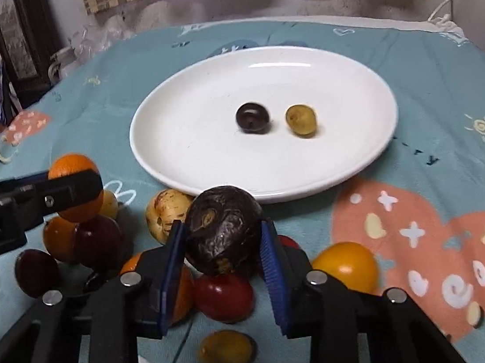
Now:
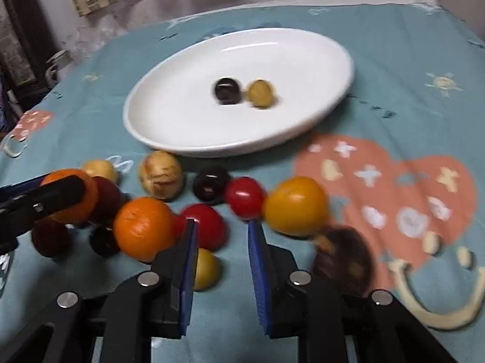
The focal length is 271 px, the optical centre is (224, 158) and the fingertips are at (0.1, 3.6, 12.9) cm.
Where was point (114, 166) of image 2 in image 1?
[115, 195]
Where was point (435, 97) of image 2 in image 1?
[476, 143]
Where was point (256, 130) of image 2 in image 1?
[286, 173]
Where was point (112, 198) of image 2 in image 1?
[111, 238]
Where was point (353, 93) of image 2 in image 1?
[395, 133]
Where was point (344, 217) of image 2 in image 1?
[388, 280]
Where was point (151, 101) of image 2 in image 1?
[162, 119]
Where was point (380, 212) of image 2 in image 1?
[426, 278]
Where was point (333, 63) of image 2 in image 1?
[374, 95]
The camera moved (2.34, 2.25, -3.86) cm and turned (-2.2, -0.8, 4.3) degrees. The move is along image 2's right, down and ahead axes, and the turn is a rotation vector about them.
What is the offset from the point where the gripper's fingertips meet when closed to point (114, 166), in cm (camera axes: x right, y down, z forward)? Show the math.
Same point in image 1: (115, 195)
Lens distortion: too large to triangulate
Depth by eye ≈ 27.3 cm
Right of the camera ≈ -11.8 cm
Down from the camera ≈ 0.9 cm
From the fingertips = (right, down, depth) − fingertips = (-11.8, 0.9, 27.3) − (0.1, 3.6, 12.9) = (-11.9, -2.7, 14.4) cm
Between the fingers? no
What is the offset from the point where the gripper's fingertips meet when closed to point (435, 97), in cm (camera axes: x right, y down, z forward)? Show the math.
Same point in image 1: (476, 143)
Lens distortion: too large to triangulate
Depth by eye ≈ 20.2 cm
Right of the camera ≈ 20.8 cm
Down from the camera ≈ -6.0 cm
From the fingertips = (right, down, depth) − fingertips = (20.8, -6.0, 20.2) − (0.1, 3.6, 12.9) = (20.7, -9.6, 7.3) cm
Between the fingers? no
